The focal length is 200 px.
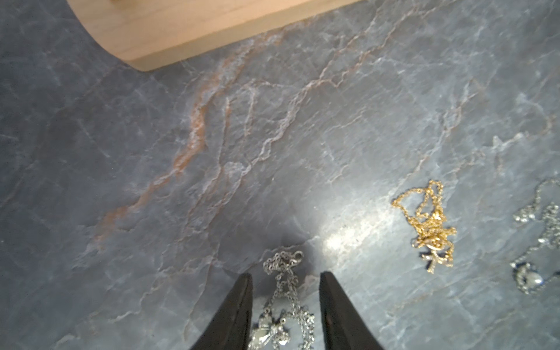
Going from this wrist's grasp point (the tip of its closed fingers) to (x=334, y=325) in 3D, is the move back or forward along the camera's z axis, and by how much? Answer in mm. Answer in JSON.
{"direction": "back", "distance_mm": 22}

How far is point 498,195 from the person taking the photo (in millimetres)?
112

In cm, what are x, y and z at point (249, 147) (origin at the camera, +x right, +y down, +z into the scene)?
(-1.7, -1.2, 10.1)

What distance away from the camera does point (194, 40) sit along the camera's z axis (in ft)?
0.290

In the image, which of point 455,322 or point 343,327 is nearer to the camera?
point 343,327

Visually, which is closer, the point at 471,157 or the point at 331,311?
the point at 331,311

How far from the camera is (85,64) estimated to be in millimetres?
94

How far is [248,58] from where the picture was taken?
98 mm

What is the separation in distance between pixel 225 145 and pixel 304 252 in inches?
2.70

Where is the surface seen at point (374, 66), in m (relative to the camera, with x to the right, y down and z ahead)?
(0.048, -0.052, 0.102)

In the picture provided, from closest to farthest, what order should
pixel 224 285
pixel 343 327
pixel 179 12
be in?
pixel 343 327, pixel 179 12, pixel 224 285

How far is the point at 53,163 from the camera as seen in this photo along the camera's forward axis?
97mm

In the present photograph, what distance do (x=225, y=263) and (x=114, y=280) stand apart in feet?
0.191

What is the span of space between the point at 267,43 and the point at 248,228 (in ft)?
0.292

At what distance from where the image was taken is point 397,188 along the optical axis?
0.108 m

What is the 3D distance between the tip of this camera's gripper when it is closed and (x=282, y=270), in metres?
0.012

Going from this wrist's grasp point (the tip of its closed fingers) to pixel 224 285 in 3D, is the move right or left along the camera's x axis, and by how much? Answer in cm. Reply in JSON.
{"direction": "left", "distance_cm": 3.2}

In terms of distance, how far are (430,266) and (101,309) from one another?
0.594ft

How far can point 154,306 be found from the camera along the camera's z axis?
0.346 feet

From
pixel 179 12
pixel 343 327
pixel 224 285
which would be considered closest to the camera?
pixel 343 327

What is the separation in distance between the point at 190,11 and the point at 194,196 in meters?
0.079

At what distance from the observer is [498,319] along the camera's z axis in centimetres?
11.8

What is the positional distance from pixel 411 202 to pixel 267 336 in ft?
0.351

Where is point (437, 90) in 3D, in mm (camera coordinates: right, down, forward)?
(83, -41, 105)

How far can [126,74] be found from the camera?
9.6cm

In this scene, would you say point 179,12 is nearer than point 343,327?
No

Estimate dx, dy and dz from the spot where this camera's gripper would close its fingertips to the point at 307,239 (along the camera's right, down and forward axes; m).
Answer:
(0.014, -0.016, 0.012)
